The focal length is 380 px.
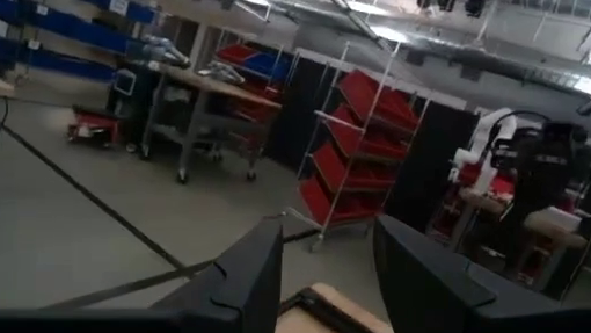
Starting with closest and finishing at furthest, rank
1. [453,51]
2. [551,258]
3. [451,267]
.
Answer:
[451,267] → [551,258] → [453,51]

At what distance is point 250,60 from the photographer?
17.490 feet

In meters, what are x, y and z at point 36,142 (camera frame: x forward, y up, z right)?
(3.297, 0.215, -2.286)

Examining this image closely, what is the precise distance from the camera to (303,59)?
5.452m

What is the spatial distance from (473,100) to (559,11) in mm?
1711

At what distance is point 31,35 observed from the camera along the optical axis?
4.415m

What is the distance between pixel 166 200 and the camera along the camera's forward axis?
124.72 inches

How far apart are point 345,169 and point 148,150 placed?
2090mm

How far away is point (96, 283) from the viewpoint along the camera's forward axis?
1.842m

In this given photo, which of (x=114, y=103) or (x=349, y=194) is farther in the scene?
(x=114, y=103)

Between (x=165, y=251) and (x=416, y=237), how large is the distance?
8.219 feet

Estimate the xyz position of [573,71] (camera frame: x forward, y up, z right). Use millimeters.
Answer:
(4482, 1153, 3367)

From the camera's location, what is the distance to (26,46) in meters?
4.413

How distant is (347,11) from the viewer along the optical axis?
15.927ft

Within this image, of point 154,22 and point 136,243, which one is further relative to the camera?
point 154,22

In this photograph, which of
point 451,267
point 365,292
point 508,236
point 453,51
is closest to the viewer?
point 451,267

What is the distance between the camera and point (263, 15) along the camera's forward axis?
5905 millimetres

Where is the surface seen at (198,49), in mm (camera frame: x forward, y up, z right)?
(5416, 1689, -1394)

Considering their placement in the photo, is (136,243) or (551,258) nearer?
(136,243)

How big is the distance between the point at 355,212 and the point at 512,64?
3.033 metres

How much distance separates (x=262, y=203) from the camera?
3.997m

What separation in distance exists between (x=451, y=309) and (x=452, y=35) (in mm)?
5408

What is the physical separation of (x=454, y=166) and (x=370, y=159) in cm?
83.0
